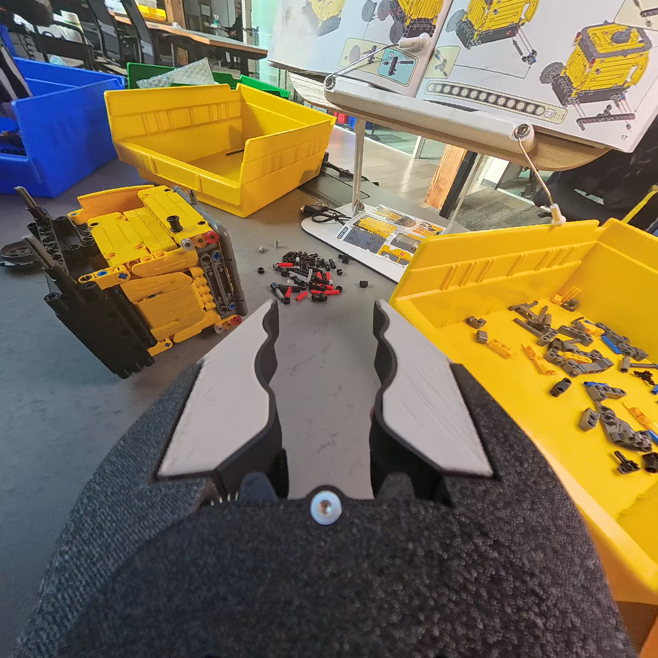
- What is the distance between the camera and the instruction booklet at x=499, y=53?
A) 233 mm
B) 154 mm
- A
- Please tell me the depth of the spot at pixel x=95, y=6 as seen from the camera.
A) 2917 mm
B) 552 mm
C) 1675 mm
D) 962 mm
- A
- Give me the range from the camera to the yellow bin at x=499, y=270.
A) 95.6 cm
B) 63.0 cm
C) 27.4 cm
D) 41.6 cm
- C
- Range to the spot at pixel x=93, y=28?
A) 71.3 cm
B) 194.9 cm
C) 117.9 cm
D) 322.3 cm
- D
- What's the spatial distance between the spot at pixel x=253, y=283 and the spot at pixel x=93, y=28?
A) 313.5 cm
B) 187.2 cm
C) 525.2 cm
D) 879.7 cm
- C
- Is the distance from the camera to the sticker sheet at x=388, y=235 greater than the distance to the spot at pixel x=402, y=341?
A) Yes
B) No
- A
